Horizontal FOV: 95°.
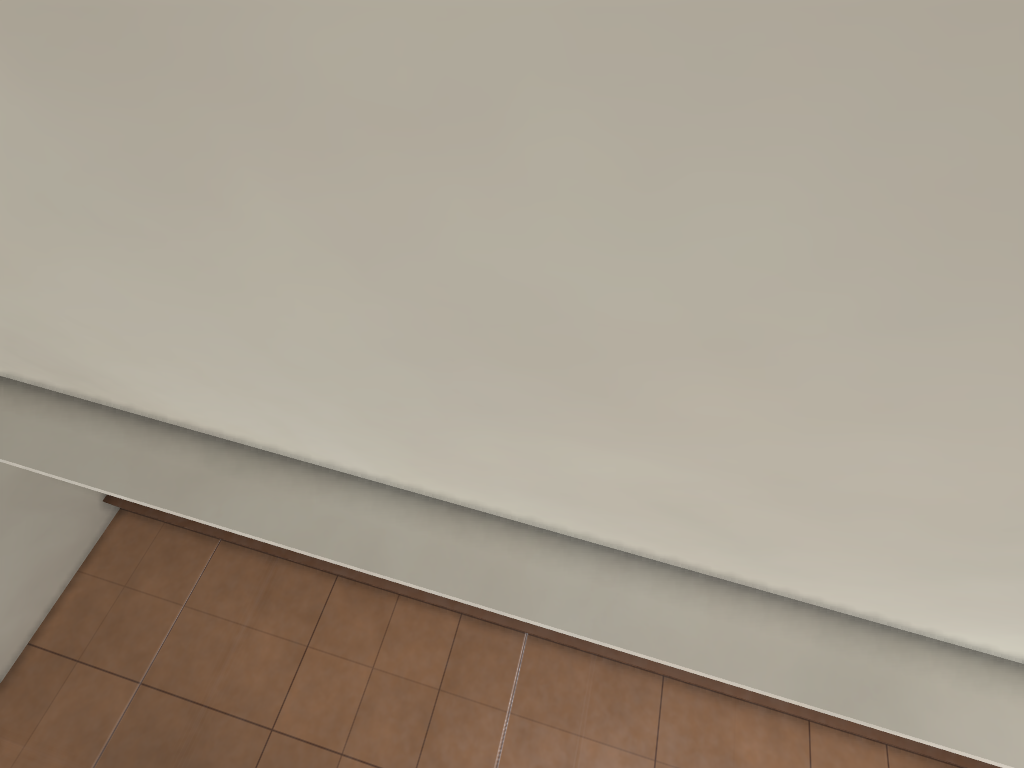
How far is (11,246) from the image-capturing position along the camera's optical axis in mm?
304

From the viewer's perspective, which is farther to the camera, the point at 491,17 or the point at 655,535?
the point at 655,535

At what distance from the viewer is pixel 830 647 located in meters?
0.513

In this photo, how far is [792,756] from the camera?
6.164ft

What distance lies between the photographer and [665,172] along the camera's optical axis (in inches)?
5.62

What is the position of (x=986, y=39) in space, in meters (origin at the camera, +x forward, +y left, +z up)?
(0.099, -0.100, 0.072)

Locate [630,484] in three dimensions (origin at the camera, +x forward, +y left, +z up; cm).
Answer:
(36.9, -9.3, -7.9)

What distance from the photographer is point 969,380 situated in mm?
182

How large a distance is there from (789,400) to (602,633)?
39.6 centimetres

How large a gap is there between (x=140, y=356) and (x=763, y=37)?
19.84 inches

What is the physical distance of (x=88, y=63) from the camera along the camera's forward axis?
165 mm

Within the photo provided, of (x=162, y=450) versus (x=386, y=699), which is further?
(x=386, y=699)

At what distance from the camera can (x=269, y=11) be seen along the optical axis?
134 mm

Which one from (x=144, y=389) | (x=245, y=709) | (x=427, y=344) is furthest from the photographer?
(x=245, y=709)

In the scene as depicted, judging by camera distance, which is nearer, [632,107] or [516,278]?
[632,107]

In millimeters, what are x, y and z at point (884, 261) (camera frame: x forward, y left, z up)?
(149, -118, 39)

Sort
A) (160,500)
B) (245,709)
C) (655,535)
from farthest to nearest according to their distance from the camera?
(245,709) → (160,500) → (655,535)

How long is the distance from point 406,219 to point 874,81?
150mm

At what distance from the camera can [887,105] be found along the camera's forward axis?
0.113 meters

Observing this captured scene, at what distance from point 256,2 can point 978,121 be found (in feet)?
0.619

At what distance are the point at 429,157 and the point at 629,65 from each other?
7.1 centimetres

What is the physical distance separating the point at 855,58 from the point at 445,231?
0.133 m

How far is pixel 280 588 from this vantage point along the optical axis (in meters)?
2.138
